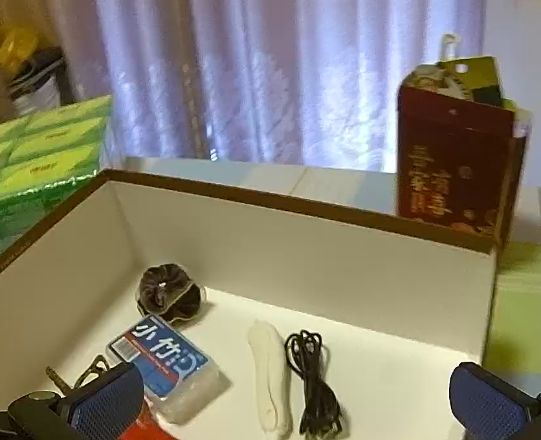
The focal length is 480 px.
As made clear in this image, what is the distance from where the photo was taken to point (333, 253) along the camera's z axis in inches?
14.09

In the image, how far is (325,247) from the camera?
35.8cm

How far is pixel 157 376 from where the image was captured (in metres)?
0.334

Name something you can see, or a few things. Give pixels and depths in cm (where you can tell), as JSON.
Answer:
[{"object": "dark scrunchie", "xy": [168, 290], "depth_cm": 40.5}, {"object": "dark red gift bag", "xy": [457, 164], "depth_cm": 37.9}, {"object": "white-lined cardboard box", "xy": [294, 228], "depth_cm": 36.2}, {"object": "blue tissue pack", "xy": [168, 367], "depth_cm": 34.1}, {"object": "coiled black cable", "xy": [316, 385]}]

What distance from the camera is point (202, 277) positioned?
448 mm

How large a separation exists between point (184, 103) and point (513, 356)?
4.492 ft

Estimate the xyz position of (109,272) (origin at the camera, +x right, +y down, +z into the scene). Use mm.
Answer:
(-158, 49, 451)

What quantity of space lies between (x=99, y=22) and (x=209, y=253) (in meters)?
1.334

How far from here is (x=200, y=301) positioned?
0.428m

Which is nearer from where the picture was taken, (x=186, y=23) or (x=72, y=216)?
(x=72, y=216)

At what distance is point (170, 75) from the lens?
1.477m

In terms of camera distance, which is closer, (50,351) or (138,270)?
(50,351)

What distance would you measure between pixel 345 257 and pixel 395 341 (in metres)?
0.086

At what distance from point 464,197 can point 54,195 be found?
39.7cm

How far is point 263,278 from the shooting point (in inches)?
16.10

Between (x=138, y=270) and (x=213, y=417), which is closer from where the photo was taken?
(x=213, y=417)

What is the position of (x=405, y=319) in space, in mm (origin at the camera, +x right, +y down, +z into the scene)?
(105, 78, 362)

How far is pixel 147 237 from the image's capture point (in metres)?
0.453
